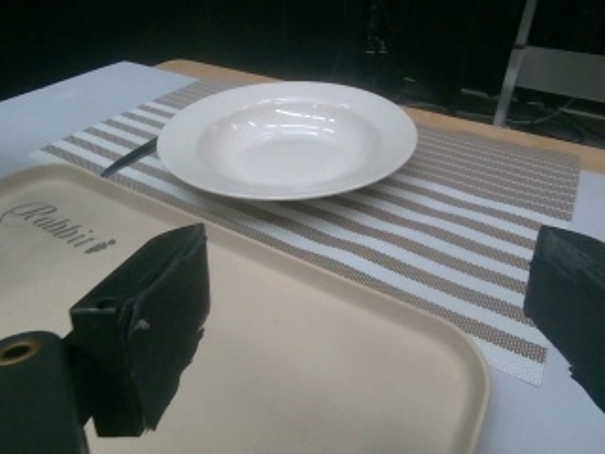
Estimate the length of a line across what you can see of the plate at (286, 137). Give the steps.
Actual size ≈ 20.8 cm
Edges: (157, 140), (416, 140)
Apparent size = 416 − 157 = 259 px
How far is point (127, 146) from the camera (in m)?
0.393
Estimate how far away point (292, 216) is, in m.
0.307
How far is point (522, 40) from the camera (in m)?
1.449
